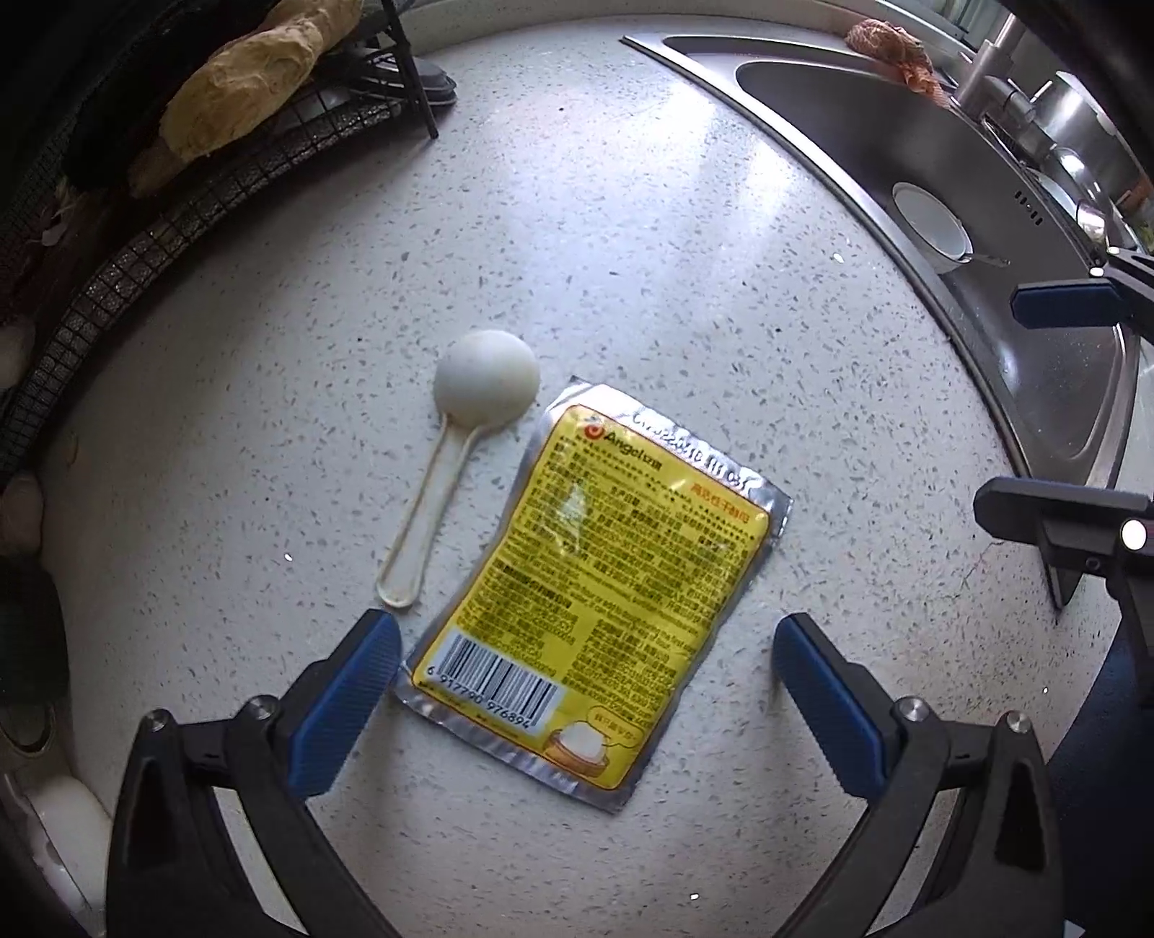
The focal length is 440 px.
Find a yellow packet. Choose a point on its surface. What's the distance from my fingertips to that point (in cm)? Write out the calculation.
Where the fingertips would meet: pixel (580, 598), depth ≈ 13.1 cm
Yellow packet: pixel (631, 539), depth ≈ 10.4 cm
Ahead = object depth − fingertip depth = 10.4 − 13.1 = -2.7 cm
Right of the fingertips ≈ 1.2 cm
Down from the fingertips ≈ -2.2 cm
Straight-line distance = √(ahead² + right² + down²) = √((-2.7)² + 1.2² + (-2.2)²) = 3.7 cm
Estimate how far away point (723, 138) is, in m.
0.147
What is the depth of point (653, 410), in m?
0.114
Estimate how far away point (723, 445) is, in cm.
11.5
